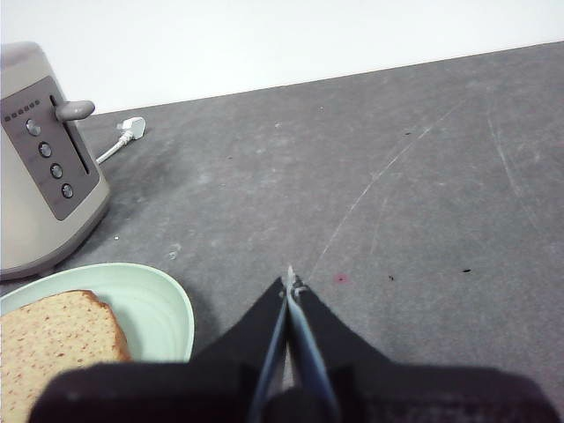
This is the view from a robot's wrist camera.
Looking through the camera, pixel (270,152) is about 522 millimetres away.
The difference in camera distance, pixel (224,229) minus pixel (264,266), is 58 millimetres.
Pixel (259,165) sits 495 millimetres from the camera.
